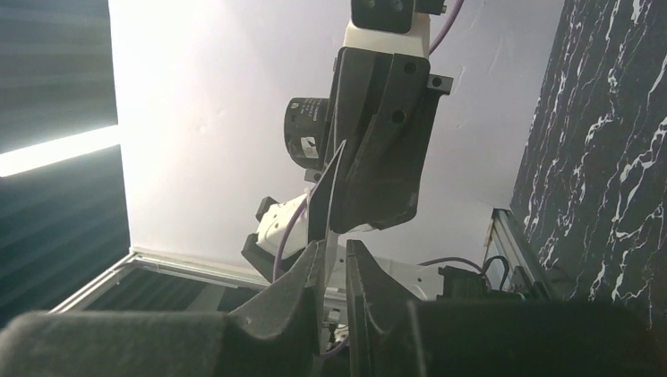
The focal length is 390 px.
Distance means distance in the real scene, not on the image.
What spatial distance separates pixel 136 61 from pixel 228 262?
536mm

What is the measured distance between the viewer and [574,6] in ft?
1.981

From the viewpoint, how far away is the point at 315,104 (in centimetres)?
34.9

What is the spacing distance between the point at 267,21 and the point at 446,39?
367 mm

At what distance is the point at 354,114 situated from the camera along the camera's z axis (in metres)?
0.231

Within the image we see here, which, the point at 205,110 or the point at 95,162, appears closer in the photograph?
the point at 205,110

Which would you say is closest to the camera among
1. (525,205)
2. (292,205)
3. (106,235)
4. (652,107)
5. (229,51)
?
(652,107)

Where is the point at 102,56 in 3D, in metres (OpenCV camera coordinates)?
(-1.635, -0.931, 2.772)

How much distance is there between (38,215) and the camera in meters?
2.449

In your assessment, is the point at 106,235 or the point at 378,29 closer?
the point at 378,29

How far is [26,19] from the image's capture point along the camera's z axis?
226.2 cm

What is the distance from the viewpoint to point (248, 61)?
0.847 m

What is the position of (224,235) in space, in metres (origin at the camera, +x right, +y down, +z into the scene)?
(-0.283, 0.123, 1.011)

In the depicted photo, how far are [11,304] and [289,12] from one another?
8.813ft

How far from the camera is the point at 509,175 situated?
82.6cm

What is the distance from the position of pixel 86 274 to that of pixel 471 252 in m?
2.880

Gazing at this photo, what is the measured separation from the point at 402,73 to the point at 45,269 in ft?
10.034

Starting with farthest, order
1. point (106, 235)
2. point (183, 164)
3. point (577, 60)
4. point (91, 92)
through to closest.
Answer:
point (106, 235) > point (91, 92) > point (183, 164) > point (577, 60)

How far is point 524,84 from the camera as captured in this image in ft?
2.485

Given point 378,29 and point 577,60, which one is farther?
point 577,60

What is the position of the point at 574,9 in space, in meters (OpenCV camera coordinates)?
(0.379, -0.282, 0.602)

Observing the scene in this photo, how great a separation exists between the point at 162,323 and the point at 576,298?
53.2 cm

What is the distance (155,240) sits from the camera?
3.472ft
